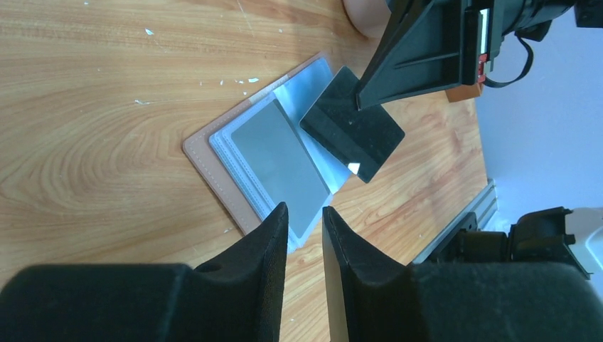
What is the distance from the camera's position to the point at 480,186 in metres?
0.62

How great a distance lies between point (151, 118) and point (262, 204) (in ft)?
0.26

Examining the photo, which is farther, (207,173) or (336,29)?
(336,29)

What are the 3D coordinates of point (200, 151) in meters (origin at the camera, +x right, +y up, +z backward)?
(-0.062, 0.013, -0.179)

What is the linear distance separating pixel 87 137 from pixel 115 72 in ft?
0.12

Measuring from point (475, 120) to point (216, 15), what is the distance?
60.1 cm

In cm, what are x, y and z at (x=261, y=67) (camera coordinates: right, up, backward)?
(-3.3, 7.7, -22.1)

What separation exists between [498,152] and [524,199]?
11.7 cm

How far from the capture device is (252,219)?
0.20 m

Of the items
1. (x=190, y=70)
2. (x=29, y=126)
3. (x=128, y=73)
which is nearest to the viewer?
(x=29, y=126)

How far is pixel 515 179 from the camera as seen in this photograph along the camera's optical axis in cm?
67.6

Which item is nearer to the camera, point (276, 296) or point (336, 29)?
point (276, 296)

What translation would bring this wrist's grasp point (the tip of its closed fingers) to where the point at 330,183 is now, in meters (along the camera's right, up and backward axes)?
(0.020, 0.011, -0.100)

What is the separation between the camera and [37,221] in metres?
0.12

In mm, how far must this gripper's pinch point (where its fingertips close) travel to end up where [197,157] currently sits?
74

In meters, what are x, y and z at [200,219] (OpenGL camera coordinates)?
(-0.062, -0.026, -0.177)

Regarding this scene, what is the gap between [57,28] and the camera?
0.446ft

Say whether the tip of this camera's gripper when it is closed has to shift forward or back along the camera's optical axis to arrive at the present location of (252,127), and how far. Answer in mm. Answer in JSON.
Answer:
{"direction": "forward", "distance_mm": 48}

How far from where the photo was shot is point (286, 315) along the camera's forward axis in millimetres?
218

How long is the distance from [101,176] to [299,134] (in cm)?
12.9

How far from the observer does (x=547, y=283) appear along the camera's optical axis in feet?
0.11

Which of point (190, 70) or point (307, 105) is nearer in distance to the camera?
point (190, 70)

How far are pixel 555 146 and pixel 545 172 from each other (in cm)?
5.7

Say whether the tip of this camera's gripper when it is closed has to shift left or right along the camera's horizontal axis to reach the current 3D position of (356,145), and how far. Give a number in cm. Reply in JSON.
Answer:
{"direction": "right", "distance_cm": 3.9}

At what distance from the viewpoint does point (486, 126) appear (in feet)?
2.24

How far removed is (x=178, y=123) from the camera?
17.3 centimetres

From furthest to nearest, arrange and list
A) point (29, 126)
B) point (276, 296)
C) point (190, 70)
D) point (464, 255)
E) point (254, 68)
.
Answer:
point (464, 255) > point (254, 68) > point (190, 70) > point (29, 126) > point (276, 296)
